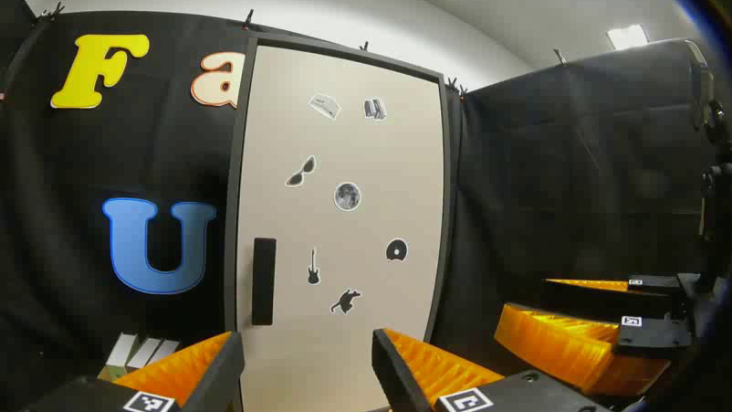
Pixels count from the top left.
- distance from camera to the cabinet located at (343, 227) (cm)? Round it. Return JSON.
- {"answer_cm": 43}
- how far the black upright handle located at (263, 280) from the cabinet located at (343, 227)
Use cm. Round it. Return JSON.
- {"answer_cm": 15}
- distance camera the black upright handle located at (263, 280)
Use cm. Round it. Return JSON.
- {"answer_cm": 34}
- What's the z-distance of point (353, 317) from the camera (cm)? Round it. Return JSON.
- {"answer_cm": 44}
